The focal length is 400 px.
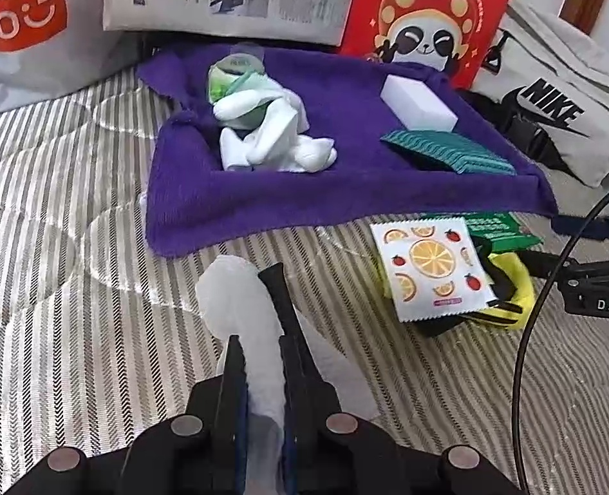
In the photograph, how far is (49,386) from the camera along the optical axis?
144mm

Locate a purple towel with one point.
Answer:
(330,180)

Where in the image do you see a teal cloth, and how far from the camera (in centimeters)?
[446,151], 29.6 centimeters

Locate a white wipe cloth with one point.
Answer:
(239,309)

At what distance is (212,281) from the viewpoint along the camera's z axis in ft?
0.443

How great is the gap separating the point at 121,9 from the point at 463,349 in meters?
0.334

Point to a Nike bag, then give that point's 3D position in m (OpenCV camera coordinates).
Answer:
(562, 102), at (0.371, -0.199, 0.444)

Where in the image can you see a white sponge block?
[418, 100]

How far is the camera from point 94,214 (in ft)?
0.717

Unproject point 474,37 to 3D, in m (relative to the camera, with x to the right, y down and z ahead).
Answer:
(0.234, -0.277, 0.441)

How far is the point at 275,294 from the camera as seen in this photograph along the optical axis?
0.134 meters

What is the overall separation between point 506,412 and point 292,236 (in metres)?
0.174

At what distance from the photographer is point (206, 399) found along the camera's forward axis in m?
0.086

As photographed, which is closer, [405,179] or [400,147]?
[405,179]

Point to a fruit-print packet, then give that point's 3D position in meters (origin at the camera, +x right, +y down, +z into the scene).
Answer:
[433,265], at (0.073, 0.010, 0.215)

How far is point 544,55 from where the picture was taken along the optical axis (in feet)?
1.451

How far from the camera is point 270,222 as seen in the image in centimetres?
24.2

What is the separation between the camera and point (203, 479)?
0.064 m

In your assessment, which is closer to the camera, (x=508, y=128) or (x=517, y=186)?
(x=517, y=186)

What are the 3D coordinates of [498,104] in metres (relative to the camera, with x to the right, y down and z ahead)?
(0.282, -0.200, 0.492)

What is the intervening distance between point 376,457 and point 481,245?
208 mm

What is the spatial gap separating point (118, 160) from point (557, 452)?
1.170 feet
